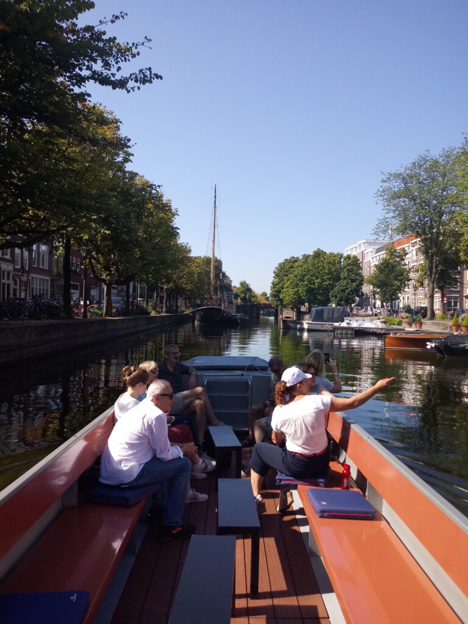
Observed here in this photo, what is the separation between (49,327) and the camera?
23.2m

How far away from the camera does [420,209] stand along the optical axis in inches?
1906

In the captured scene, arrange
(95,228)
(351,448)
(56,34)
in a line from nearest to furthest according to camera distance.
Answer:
1. (351,448)
2. (56,34)
3. (95,228)

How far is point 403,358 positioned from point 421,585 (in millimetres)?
27885

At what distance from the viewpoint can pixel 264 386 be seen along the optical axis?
7.80 meters

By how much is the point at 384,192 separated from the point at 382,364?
28.3 meters

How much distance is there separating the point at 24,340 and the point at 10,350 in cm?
139

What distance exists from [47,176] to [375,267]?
6825 centimetres

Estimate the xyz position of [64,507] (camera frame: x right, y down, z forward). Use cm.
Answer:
(-124, 142, 405)

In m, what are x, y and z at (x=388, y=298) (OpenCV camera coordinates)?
(21.58, -1.83, 77.50)

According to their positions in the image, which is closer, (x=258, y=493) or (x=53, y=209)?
(x=258, y=493)

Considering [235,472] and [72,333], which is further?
[72,333]

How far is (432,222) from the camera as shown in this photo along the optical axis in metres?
49.0

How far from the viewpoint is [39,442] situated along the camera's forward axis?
9445mm

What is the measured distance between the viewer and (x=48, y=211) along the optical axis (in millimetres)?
17250

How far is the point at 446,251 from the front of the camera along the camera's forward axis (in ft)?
171

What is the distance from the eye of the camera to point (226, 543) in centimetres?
322

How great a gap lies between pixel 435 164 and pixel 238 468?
156ft

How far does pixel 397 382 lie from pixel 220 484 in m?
16.4

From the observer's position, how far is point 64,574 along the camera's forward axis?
307 cm

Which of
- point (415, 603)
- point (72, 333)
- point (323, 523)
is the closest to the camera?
point (415, 603)

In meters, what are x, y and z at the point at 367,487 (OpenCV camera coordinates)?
(1.09, 1.43, 4.52)
